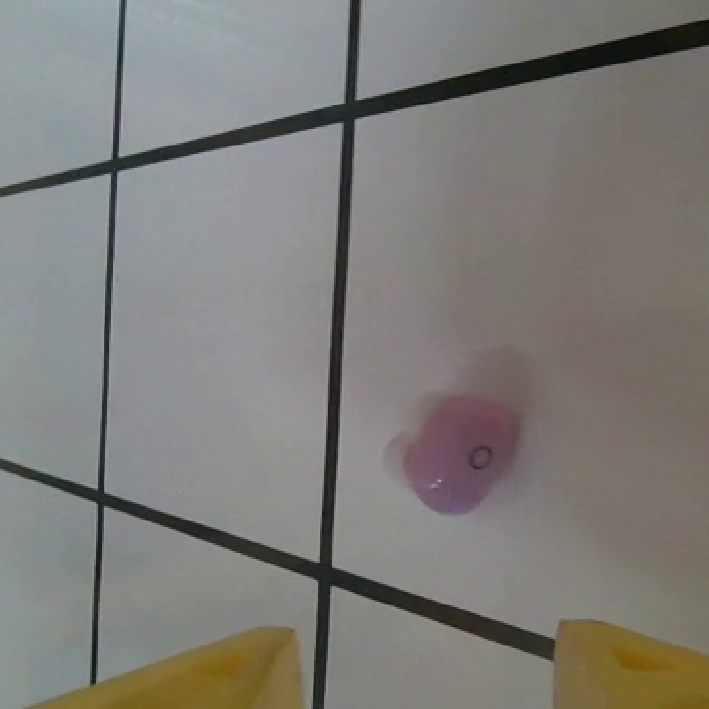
A caption banner slides in from one edge of the photo. From which edge, top or bottom, must it come to cover the lilac earbud at (459, 454) before the glossy white tile at (43, 235)? Answer: Bottom
If the lilac earbud at (459, 454) and the glossy white tile at (43, 235) swapped places, would the lilac earbud at (459, 454) end up farther from the camera than it is now? Answer: Yes
Which way should the glossy white tile at (43, 235) be pushed to move it toward the nearest side edge of the photo, left or right? Answer: Left
Pulled directly away from the camera, would the lilac earbud at (459, 454) lead the way ahead of the glossy white tile at (43, 235)? Answer: No
Which way, left or right, should the glossy white tile at (43, 235) be pushed, as seen from the camera, to bring it to the middle of the picture? Answer: Right
